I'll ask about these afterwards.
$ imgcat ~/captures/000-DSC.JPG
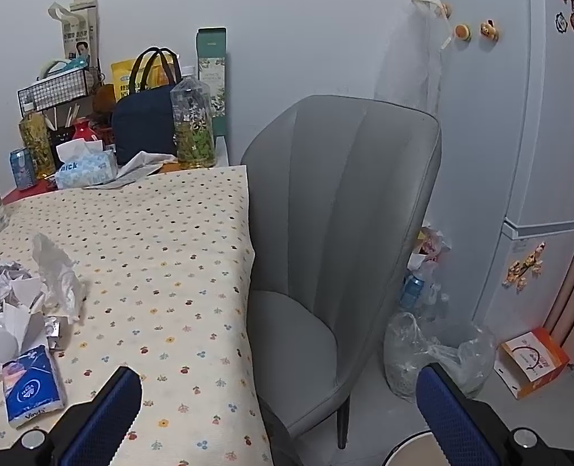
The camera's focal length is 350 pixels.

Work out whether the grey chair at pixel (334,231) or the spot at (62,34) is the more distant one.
the spot at (62,34)
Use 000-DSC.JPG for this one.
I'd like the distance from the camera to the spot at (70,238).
46.9 centimetres
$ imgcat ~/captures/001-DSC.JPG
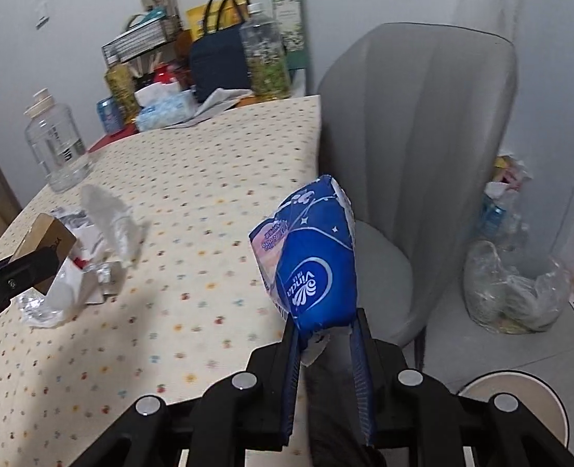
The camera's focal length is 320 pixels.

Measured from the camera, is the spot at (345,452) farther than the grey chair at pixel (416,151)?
no
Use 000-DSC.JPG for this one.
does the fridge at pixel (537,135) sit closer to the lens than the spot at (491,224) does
yes
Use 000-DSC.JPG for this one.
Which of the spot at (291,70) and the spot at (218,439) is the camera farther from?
the spot at (291,70)
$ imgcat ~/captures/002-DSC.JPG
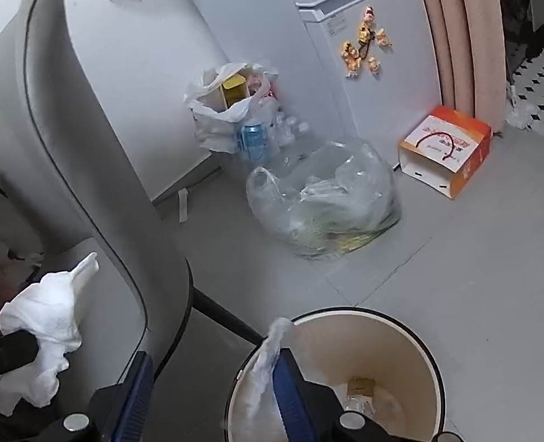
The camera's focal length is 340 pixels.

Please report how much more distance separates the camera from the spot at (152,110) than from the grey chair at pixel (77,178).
79.4 centimetres
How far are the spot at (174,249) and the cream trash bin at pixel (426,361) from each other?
38.4 centimetres
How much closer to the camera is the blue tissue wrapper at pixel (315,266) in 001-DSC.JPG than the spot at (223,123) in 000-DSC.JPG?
94.6 centimetres
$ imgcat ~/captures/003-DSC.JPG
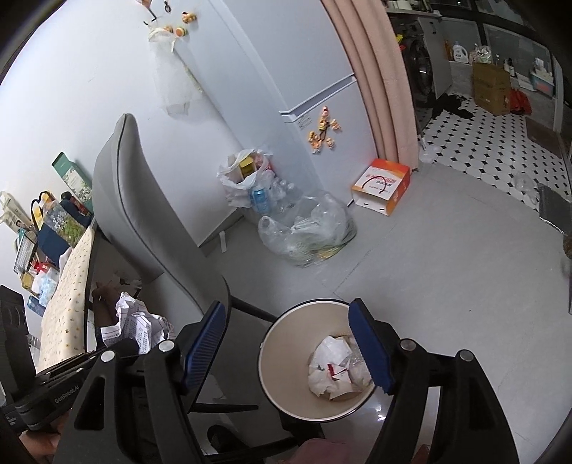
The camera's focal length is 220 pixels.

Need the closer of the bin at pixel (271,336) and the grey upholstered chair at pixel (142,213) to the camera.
the grey upholstered chair
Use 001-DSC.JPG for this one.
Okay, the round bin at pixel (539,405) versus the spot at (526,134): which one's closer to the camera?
the round bin at pixel (539,405)
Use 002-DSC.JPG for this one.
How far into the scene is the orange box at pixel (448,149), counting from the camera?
87.2 centimetres
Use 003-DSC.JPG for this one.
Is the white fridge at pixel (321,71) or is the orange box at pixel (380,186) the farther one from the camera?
the orange box
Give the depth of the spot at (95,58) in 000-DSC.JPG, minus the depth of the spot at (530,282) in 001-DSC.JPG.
18.0 centimetres
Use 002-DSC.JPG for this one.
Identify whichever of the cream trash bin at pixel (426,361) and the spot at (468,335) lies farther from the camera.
the spot at (468,335)
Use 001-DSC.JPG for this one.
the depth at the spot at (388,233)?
69.3 centimetres
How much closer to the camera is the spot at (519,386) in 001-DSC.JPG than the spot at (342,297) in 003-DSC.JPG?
42.2 centimetres
